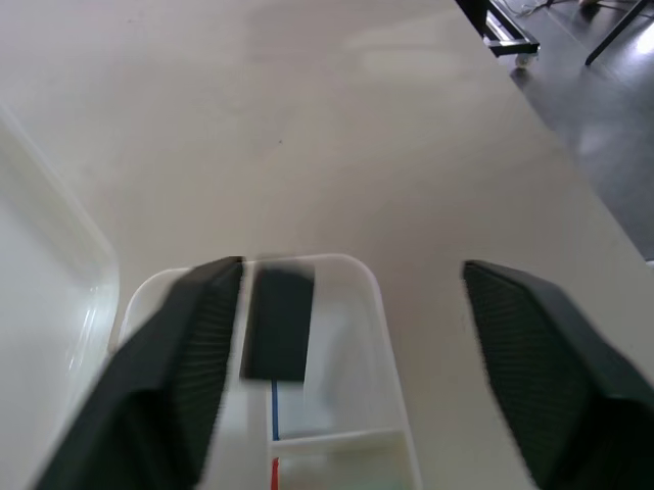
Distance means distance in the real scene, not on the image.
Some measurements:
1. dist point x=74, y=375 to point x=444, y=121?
approx. 21.0 centimetres
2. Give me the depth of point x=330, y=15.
approx. 31.1 centimetres
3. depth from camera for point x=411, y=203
approx. 18.5 centimetres
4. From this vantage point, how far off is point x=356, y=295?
approx. 15.0 centimetres
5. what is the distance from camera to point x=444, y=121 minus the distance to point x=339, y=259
approx. 6.1 centimetres
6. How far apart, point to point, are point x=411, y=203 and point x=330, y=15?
approx. 20.8 centimetres
